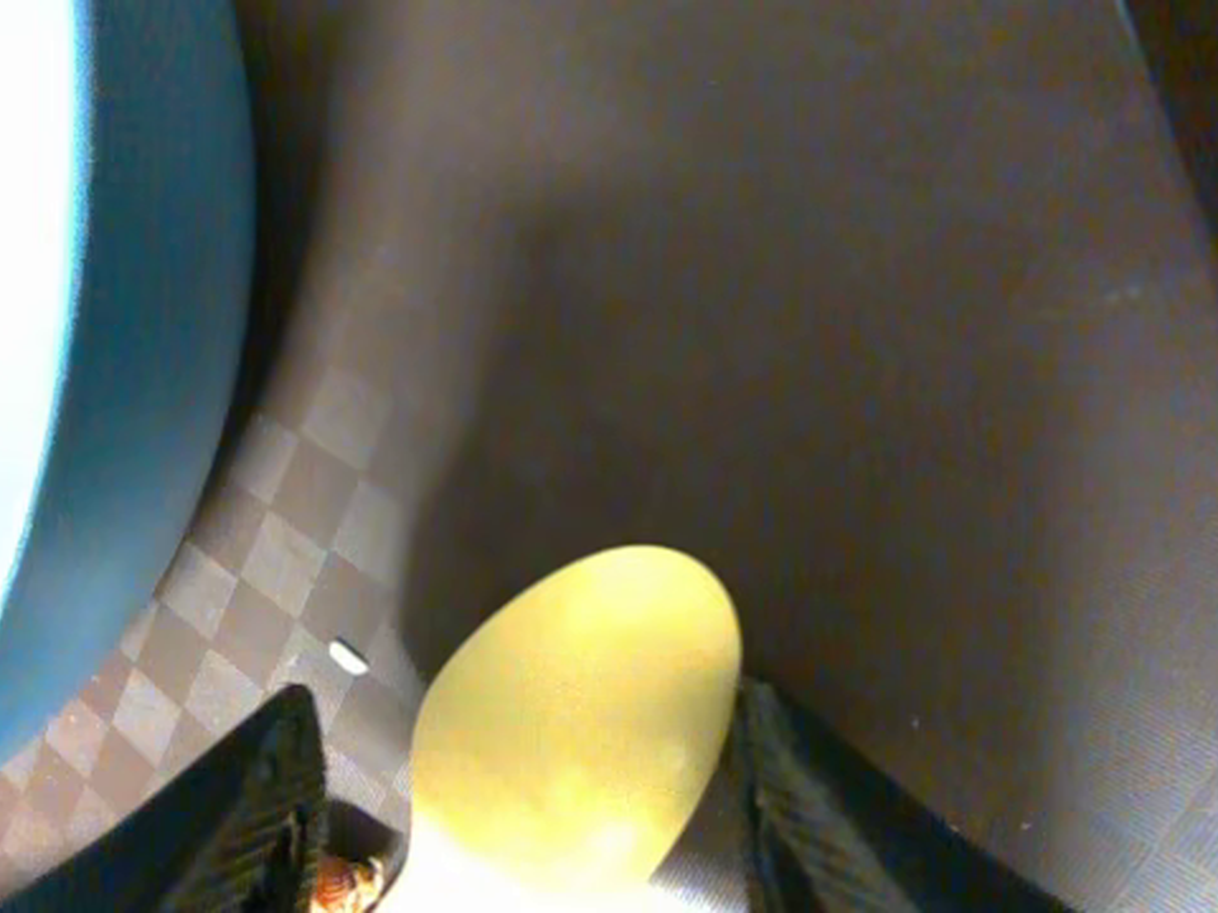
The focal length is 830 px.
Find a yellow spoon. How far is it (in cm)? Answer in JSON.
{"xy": [579, 701], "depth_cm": 9.7}
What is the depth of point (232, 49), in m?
0.103
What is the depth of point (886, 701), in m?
0.092
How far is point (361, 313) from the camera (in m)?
0.119
